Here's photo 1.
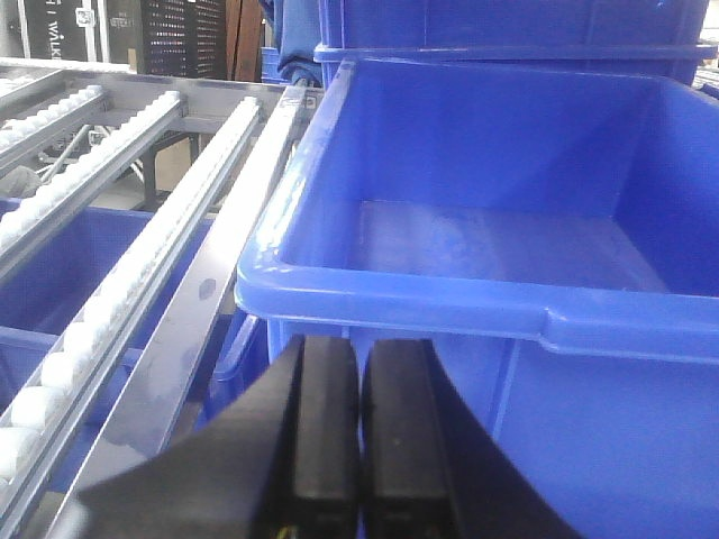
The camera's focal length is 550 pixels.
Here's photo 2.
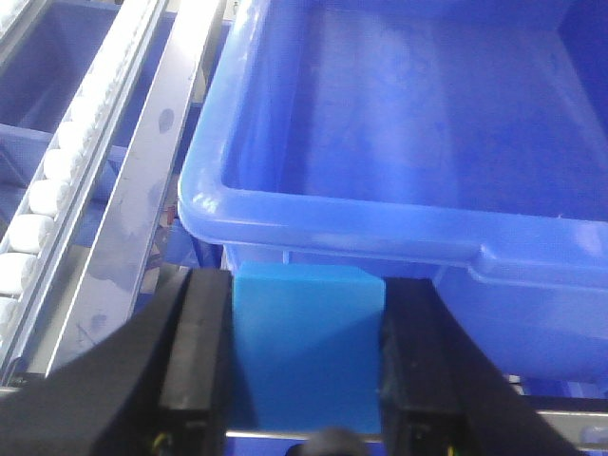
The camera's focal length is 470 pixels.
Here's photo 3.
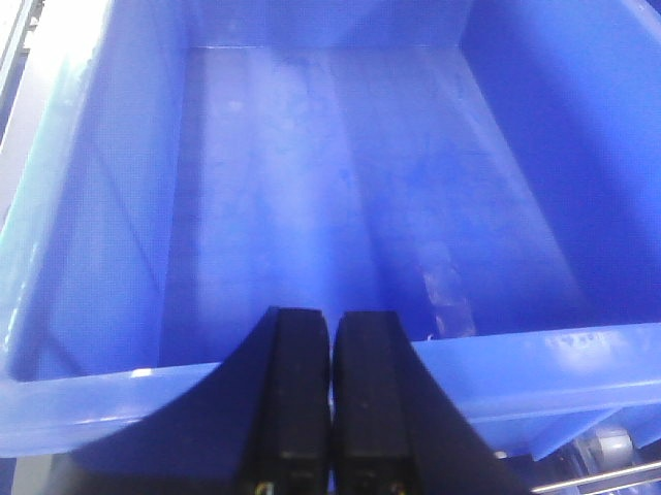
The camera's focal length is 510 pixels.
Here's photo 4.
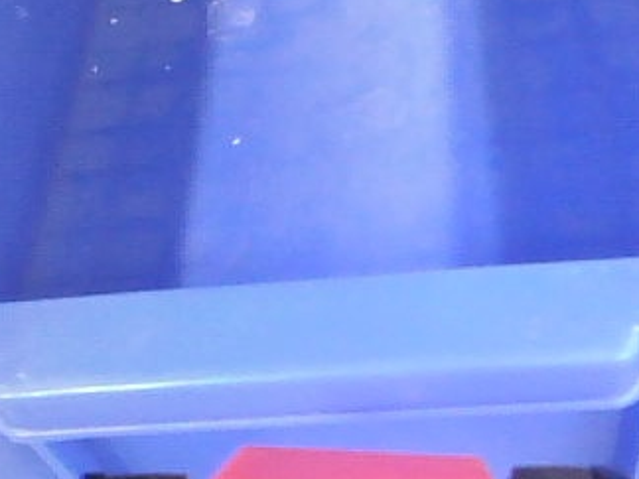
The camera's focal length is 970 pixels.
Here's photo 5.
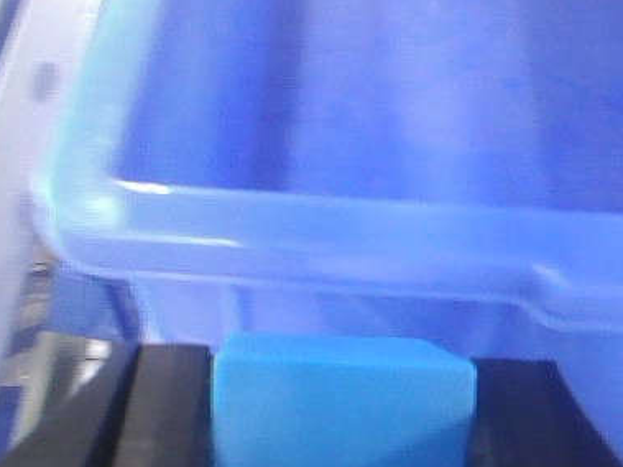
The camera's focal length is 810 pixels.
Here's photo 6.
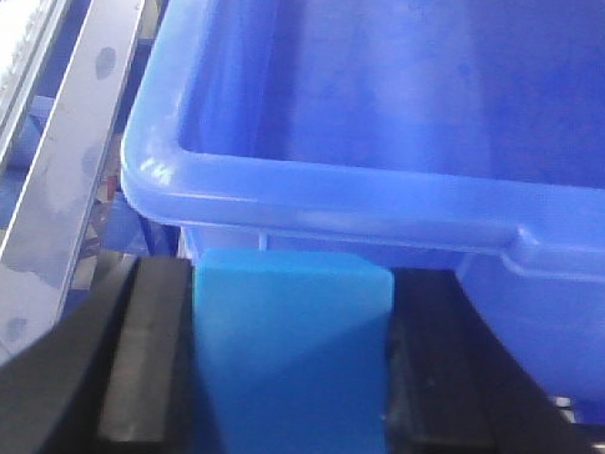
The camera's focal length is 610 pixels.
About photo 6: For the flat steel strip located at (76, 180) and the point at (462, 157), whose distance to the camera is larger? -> point at (462, 157)
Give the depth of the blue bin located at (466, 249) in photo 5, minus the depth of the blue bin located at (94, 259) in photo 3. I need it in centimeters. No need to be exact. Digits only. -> -5
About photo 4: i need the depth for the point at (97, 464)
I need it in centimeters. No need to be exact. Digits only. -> 24
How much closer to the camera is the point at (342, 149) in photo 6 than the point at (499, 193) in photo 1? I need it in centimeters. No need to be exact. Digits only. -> 25
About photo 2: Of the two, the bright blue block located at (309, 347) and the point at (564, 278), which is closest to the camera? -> bright blue block located at (309, 347)
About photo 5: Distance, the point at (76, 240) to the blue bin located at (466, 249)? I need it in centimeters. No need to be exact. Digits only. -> 9
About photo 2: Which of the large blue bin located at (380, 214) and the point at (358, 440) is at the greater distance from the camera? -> large blue bin located at (380, 214)
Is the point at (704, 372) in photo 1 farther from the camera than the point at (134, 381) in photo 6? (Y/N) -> Y.
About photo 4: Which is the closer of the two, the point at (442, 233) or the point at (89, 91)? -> point at (442, 233)
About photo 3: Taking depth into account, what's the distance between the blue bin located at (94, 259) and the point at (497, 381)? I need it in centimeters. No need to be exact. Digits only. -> 18
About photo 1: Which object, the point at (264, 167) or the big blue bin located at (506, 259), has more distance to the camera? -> point at (264, 167)
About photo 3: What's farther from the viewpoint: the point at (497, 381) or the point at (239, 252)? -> point at (239, 252)
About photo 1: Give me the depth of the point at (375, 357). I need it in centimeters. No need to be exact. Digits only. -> 11
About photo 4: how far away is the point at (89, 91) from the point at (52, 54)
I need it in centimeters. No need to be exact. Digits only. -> 3
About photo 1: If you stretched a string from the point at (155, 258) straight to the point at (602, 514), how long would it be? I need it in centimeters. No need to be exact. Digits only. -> 44
